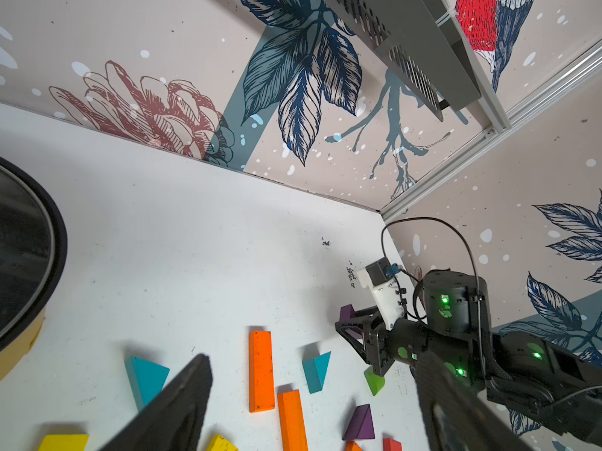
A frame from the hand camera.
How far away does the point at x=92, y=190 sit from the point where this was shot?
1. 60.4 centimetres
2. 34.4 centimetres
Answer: 2
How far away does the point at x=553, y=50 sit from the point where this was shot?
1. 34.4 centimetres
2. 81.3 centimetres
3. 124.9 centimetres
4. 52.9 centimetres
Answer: 4
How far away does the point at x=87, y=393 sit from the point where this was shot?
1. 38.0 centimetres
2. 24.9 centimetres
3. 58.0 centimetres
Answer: 2
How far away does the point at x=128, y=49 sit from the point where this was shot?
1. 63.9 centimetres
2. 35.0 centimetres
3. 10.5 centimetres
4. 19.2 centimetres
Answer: 2
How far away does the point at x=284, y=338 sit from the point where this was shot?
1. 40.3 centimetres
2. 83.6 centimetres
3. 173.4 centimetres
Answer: 1
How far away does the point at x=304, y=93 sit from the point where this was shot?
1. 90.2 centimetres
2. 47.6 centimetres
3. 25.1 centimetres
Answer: 2
